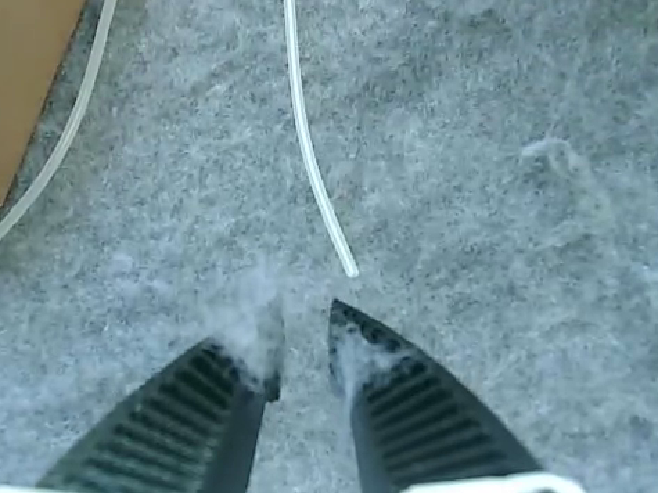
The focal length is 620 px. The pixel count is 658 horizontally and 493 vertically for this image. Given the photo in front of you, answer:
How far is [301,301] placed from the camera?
168mm

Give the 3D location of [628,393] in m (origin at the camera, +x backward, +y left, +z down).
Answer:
(-0.160, -0.074, 0.036)

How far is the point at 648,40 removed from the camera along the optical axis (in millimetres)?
167

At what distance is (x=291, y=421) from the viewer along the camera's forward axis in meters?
0.166

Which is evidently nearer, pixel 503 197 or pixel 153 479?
pixel 153 479

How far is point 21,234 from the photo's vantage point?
0.176 meters

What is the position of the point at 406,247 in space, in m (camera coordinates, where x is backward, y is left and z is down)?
(-0.168, -0.021, 0.000)

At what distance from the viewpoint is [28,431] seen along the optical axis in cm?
17.1

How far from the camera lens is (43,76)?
0.171m

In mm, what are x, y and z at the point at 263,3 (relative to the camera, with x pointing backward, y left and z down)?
(-176, 19, -69)

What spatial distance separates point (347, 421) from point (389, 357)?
0.055 meters

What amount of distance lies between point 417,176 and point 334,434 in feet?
0.234

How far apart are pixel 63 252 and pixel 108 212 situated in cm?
1.7

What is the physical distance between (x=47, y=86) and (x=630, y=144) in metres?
0.160

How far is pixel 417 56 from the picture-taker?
0.172 m

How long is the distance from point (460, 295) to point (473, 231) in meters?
0.017

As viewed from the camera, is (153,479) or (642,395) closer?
(153,479)

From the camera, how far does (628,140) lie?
0.543 feet

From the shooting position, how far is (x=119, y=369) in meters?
0.170

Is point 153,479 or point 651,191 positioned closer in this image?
point 153,479

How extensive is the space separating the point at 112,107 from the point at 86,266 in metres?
0.046
